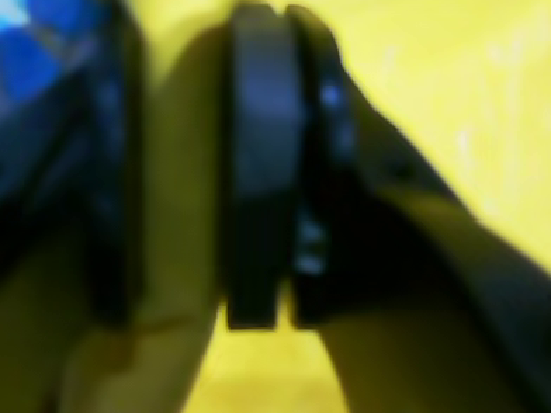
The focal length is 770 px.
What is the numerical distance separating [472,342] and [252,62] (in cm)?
4.3

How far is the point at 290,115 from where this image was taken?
91 mm

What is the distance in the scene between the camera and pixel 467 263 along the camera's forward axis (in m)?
0.074

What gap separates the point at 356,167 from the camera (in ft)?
0.286

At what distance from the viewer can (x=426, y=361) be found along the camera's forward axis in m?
0.079

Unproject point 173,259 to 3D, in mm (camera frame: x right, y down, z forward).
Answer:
(-14, 7, 103)

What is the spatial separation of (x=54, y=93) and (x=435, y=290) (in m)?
0.056

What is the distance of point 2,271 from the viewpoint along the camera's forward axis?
0.260ft

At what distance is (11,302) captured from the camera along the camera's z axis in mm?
83

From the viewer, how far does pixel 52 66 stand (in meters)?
0.104

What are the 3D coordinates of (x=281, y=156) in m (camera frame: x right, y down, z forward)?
(0.001, -0.006, 0.092)

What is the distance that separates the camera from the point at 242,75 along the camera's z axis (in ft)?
0.302

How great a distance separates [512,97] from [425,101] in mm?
25

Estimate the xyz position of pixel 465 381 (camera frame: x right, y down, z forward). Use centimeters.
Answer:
(1.7, 1.5, 7.2)

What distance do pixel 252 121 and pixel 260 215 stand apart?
12 millimetres

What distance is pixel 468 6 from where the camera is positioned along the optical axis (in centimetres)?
15.3
